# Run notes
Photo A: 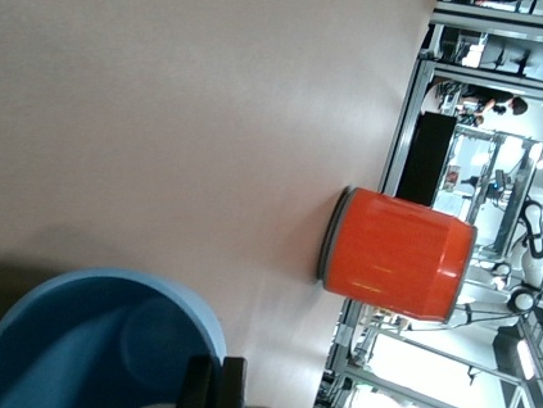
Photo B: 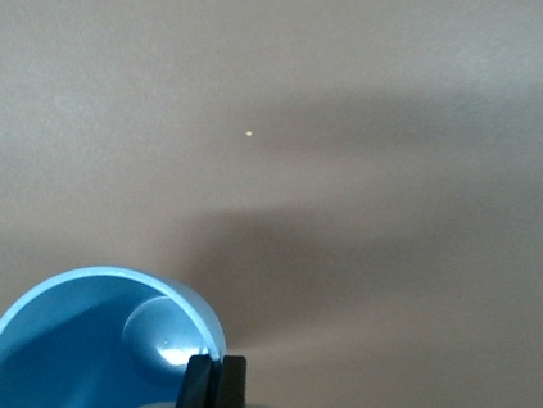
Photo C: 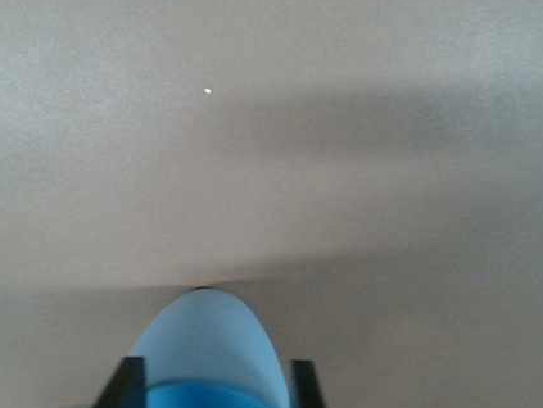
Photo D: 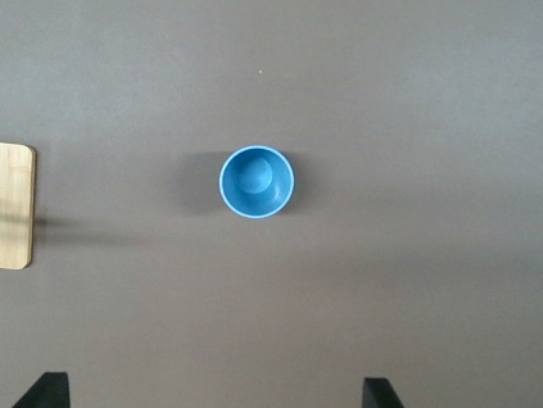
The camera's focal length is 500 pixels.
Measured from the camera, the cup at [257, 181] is 638 mm away.
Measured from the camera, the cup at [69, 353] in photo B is 200 mm away.
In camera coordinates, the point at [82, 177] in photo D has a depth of 625 mm.
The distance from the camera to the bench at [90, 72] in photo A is 195 mm.
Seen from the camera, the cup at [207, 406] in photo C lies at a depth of 156 mm.
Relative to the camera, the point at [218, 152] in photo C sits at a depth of 250 mm.
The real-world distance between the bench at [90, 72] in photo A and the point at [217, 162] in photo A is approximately 142 mm.
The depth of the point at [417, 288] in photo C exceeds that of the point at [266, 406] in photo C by 114 mm.
